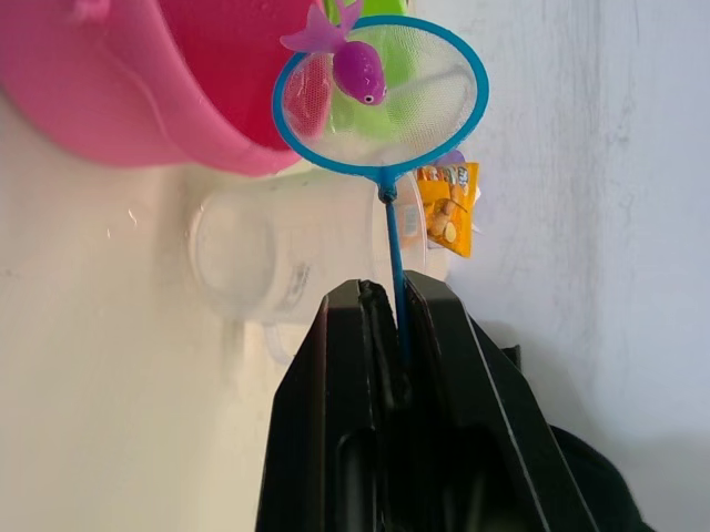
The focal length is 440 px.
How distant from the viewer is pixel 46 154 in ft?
0.504

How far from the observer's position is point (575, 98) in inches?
24.36

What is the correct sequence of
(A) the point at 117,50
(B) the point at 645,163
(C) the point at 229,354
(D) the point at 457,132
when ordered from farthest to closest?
1. (B) the point at 645,163
2. (C) the point at 229,354
3. (D) the point at 457,132
4. (A) the point at 117,50

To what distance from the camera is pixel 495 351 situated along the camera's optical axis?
6.8 cm

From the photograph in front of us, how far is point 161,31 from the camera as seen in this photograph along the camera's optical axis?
0.108m

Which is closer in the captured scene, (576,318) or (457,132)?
(457,132)

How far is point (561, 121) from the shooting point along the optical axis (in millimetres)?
632

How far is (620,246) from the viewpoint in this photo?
65.1 centimetres

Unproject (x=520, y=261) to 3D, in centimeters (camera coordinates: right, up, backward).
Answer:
(26.7, 0.3, -69.8)

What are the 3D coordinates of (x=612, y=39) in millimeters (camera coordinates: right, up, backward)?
(354, 307, -588)

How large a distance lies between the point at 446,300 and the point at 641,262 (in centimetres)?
70.7

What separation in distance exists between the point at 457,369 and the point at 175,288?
0.190m

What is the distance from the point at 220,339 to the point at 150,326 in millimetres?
45

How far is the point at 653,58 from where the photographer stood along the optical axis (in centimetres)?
58.0

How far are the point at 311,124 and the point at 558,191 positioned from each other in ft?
1.979

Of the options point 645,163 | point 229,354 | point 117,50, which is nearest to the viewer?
point 117,50

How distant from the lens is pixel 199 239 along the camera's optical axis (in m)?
0.230

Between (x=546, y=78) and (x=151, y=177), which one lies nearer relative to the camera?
(x=151, y=177)

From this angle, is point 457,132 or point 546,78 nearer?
point 457,132

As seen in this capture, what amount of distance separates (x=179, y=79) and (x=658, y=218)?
0.705 metres

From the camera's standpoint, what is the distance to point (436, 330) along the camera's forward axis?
68 millimetres

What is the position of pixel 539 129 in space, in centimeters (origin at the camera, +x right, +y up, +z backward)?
(27.5, 19.9, -64.3)

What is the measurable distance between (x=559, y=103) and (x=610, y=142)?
0.092 metres
